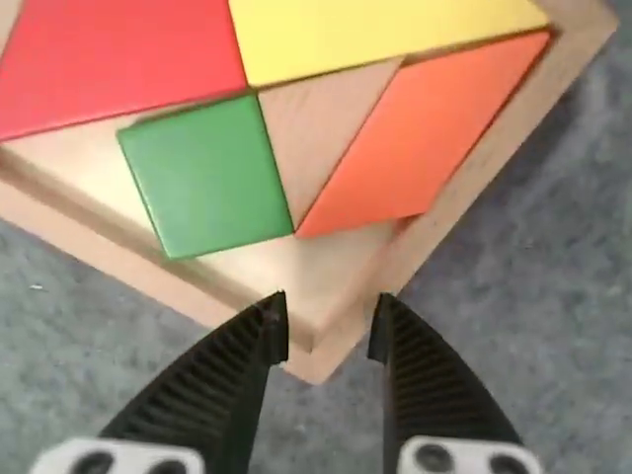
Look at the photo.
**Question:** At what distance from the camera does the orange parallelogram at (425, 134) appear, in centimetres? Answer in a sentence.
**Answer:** In camera coordinates, the orange parallelogram at (425, 134) has a depth of 10.7 cm.

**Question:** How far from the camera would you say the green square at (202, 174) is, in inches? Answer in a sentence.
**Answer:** The estimated depth of the green square at (202, 174) from the camera is 4.3 in.

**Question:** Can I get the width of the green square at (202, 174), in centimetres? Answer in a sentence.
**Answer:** The true width of the green square at (202, 174) is 3.5 cm.

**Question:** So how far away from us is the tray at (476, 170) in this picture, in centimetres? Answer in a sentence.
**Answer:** In camera coordinates, the tray at (476, 170) has a depth of 11.0 cm.

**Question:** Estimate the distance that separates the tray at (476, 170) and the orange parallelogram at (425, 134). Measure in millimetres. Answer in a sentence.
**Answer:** The tray at (476, 170) and the orange parallelogram at (425, 134) sit about 16 mm from each other.

